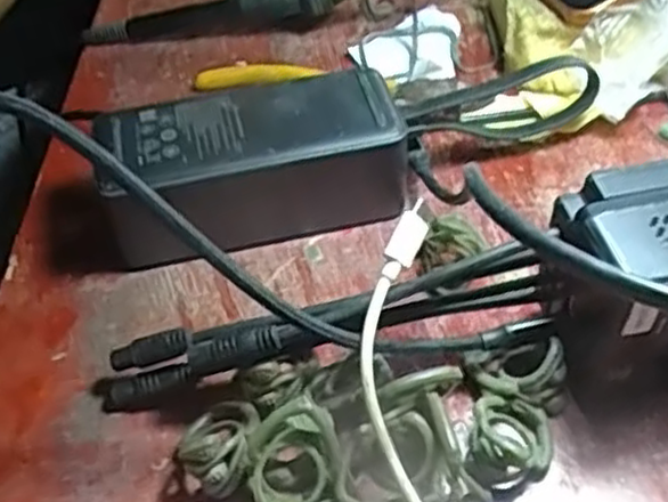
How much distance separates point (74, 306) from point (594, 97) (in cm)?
26.3

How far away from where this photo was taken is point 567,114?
1.323 ft

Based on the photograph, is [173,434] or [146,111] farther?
[146,111]

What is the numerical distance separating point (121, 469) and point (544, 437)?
15.4 cm

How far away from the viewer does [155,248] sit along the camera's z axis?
1.219 ft

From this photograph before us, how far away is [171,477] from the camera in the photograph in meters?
0.298

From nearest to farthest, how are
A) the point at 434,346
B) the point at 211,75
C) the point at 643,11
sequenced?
the point at 434,346, the point at 643,11, the point at 211,75

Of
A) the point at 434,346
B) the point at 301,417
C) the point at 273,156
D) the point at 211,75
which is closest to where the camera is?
the point at 301,417

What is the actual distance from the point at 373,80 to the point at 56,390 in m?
0.191

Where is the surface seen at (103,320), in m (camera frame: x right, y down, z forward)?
(-0.098, 0.029, 0.349)

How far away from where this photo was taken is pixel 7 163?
667mm

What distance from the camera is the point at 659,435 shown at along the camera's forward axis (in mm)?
300

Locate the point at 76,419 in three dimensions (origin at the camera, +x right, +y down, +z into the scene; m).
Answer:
(-0.099, 0.065, 0.317)

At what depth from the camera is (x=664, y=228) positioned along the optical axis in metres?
0.265

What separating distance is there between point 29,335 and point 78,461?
0.067 metres

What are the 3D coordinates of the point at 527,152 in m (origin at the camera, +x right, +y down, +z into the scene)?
(0.097, -0.050, 0.411)

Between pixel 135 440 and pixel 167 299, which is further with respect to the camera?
pixel 167 299

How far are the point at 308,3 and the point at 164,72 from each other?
94mm

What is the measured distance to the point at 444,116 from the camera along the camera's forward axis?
0.376 m

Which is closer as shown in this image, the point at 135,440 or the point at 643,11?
the point at 135,440

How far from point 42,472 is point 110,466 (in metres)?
0.024

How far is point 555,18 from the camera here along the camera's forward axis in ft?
1.354

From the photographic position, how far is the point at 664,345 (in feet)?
0.933
